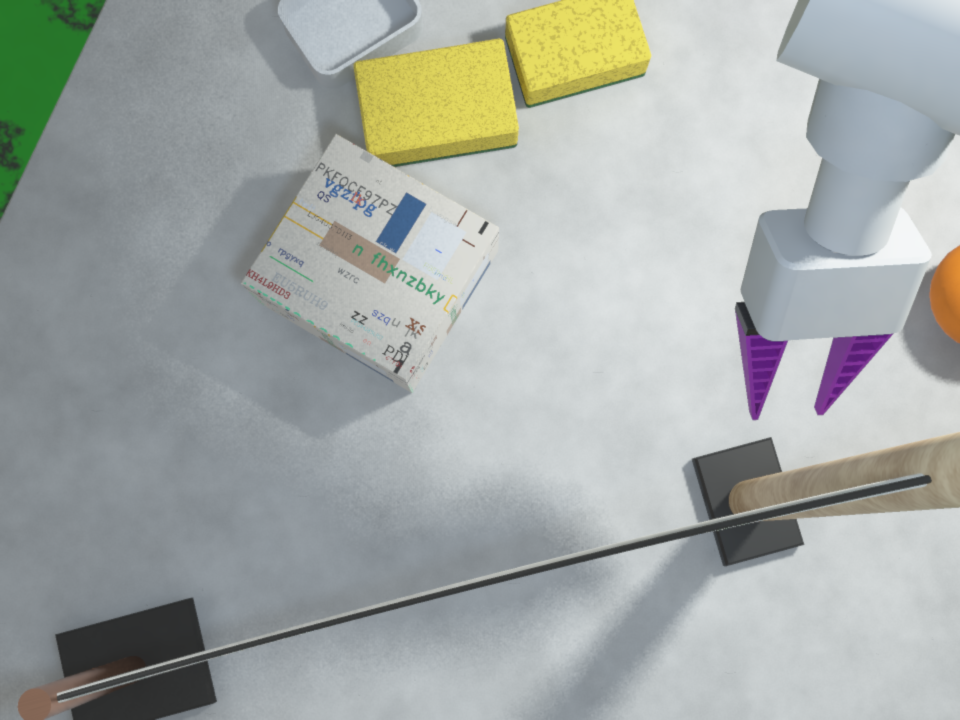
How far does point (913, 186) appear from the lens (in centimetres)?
91.0

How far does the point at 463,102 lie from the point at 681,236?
0.192m

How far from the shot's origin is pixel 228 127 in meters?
0.919

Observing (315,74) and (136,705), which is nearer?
(136,705)

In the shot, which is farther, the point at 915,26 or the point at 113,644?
the point at 113,644

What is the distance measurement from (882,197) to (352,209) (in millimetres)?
388

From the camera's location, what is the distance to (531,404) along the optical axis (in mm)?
886

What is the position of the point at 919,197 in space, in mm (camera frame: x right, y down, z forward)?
(334, -124, 908)

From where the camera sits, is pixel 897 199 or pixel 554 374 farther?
pixel 554 374

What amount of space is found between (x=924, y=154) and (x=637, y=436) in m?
0.382

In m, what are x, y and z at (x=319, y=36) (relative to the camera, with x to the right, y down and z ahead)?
(-0.125, -0.251, 0.926)

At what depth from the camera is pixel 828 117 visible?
0.547m

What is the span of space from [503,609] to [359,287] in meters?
0.254

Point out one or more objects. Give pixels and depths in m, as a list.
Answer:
- box (373, 262): 0.830 m

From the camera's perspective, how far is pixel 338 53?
92.4 centimetres

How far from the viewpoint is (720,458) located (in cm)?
86.4

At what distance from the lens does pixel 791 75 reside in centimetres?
92.3

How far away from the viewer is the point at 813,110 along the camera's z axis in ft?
1.840
